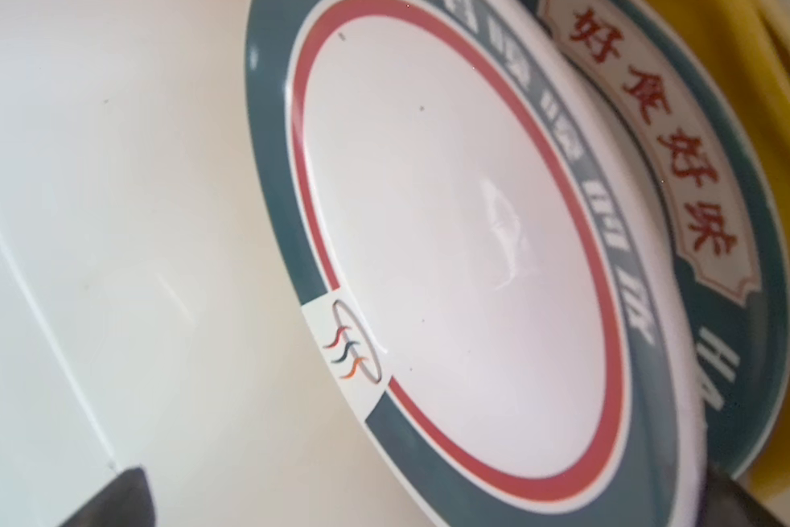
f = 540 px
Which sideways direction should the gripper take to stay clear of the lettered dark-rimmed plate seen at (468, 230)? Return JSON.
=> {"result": "left"}
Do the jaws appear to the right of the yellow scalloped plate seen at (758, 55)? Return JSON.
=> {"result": false}
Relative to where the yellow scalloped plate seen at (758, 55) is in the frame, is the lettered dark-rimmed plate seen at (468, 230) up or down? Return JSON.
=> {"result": "down"}
